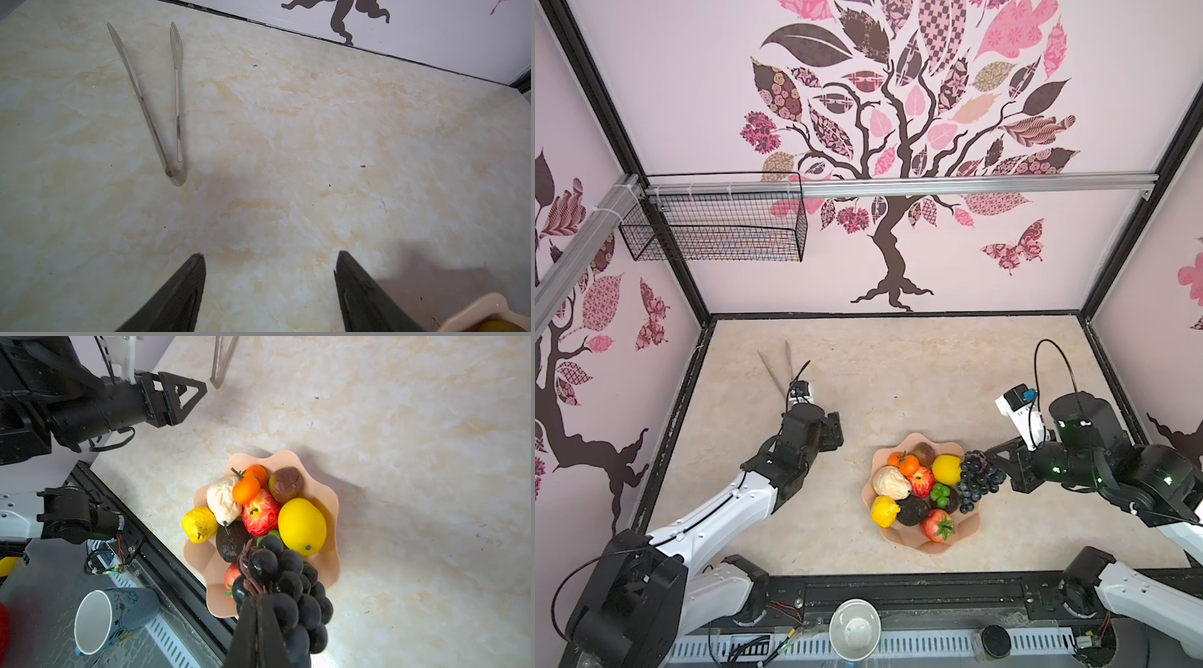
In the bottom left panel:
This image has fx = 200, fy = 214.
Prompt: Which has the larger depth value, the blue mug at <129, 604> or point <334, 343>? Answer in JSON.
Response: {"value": "point <334, 343>"}

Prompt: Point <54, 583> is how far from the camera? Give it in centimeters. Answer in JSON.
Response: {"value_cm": 49.1}

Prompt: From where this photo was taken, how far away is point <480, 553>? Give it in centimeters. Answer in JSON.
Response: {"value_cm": 27.2}

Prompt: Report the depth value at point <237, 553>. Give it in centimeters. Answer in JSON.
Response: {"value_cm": 28.9}

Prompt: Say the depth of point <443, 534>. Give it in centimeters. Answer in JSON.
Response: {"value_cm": 28.7}

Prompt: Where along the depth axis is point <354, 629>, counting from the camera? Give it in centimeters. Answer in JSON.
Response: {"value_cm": 29.2}

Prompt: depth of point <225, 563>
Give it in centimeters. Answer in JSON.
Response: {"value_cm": 33.7}

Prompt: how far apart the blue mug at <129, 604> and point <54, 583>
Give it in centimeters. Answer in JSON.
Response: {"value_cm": 37.3}

